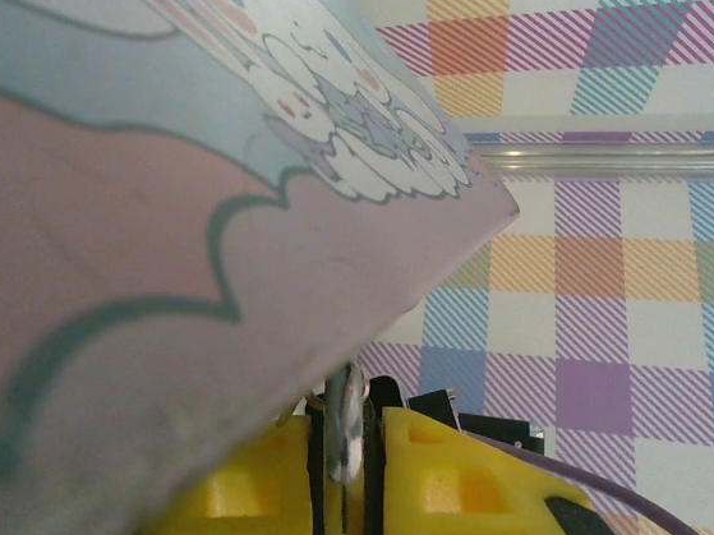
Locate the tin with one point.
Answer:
(134, 202)

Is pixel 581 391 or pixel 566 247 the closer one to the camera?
pixel 581 391

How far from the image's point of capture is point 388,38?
1.911ft

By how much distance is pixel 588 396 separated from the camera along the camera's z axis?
0.642m

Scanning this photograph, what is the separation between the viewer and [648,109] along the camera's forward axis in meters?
0.654

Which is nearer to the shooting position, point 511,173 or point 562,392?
point 562,392

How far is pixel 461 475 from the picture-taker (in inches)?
2.83

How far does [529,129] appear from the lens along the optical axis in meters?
0.721

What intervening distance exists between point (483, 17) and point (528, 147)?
0.258 metres

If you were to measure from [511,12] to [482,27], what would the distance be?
1.37 inches

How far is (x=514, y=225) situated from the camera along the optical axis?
74.6 centimetres

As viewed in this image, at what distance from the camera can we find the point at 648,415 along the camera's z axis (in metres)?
0.621

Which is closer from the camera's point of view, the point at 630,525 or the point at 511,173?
the point at 630,525

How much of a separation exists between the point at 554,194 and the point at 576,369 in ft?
0.847

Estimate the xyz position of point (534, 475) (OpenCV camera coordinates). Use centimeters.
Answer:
(2.4, 2.8, 7.0)

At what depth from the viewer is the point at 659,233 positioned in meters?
0.697

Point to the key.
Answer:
[348,446]

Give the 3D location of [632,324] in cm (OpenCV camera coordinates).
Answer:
(36.0, 7.5, 66.2)
